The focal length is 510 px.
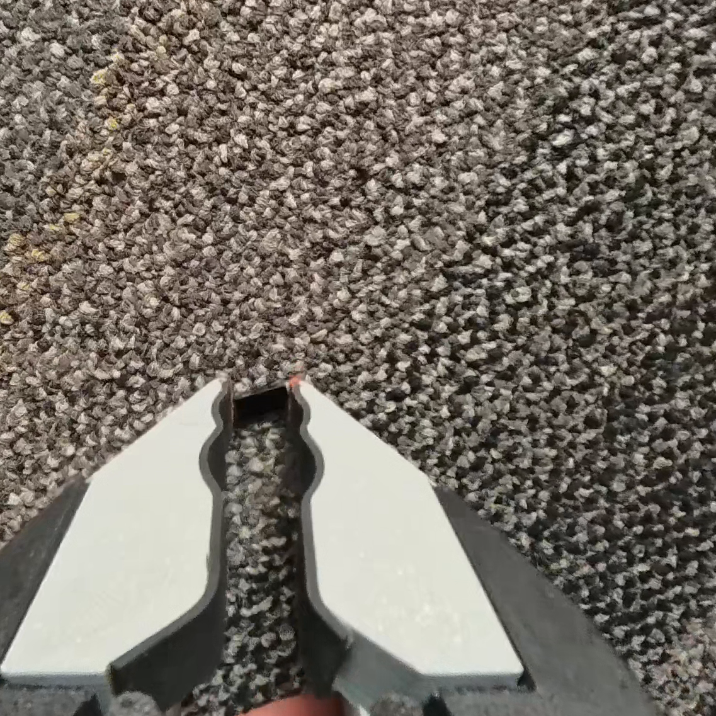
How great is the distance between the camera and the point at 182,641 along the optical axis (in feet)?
0.20

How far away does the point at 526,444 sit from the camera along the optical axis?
168 mm

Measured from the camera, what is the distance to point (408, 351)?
0.524ft

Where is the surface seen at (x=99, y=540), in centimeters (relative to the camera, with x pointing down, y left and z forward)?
(3.0, 4.2, 7.2)

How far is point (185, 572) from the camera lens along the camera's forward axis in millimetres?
69

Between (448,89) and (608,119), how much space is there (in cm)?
4.7

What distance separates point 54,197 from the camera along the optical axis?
0.448 ft

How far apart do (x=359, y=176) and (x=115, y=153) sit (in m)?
0.07

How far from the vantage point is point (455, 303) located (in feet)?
0.54

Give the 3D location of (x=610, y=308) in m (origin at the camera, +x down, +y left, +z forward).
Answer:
(-0.012, -0.073, 0.173)

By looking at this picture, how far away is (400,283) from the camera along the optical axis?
0.523 feet

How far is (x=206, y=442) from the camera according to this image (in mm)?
101

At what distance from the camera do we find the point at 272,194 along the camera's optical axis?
0.15 meters

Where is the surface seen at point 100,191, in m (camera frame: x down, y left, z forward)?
(-0.046, 0.073, 0.140)
